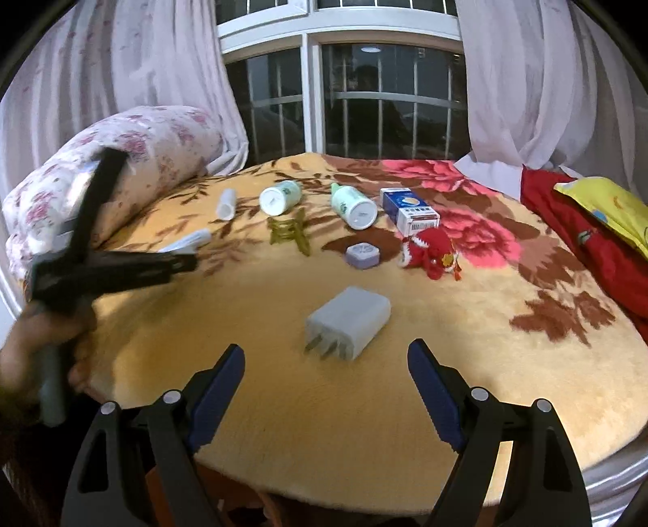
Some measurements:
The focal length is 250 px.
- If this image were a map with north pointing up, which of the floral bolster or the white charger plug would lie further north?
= the floral bolster
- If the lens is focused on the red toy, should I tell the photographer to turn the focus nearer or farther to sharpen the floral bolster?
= farther
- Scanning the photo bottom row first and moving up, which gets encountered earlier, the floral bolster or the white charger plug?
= the white charger plug
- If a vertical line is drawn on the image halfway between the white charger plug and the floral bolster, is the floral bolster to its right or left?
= left
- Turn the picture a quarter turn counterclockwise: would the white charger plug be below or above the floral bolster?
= above
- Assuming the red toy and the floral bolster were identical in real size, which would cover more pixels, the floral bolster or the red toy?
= the red toy
